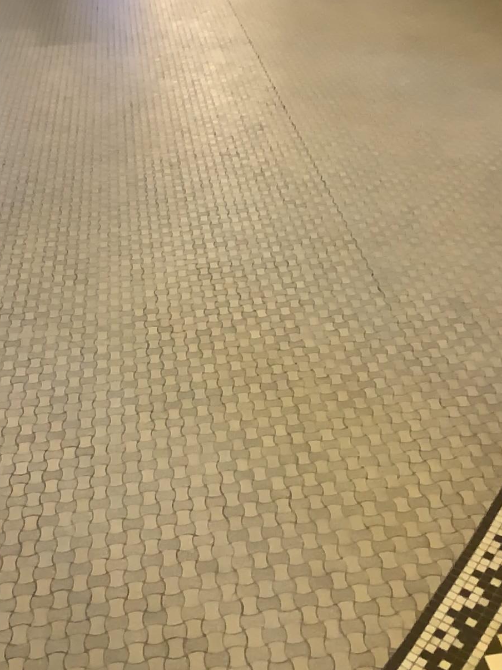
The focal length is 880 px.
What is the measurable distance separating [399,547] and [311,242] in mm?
1498

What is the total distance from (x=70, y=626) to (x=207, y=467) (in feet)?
1.80

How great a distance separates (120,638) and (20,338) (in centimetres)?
120

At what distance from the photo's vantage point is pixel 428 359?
8.57ft

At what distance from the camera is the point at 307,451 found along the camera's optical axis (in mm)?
2279

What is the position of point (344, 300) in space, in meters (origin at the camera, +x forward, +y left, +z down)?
(2.90, -0.31, -0.11)

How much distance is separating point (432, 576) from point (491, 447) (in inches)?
18.7

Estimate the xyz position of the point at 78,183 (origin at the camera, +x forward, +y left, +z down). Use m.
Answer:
(3.75, 0.74, -0.65)

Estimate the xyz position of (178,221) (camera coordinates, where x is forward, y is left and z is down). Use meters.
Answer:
(3.43, 0.28, -0.44)

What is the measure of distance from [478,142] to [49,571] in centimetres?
291

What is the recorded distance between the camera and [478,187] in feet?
11.8

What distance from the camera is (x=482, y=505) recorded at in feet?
6.90

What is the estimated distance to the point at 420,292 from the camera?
2934 mm

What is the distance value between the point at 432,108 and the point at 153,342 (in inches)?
94.4

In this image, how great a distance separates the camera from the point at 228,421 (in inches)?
93.9

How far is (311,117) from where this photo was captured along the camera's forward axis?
4.37 meters

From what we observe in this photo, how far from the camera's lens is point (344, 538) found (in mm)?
2024

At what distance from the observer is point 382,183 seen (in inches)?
145
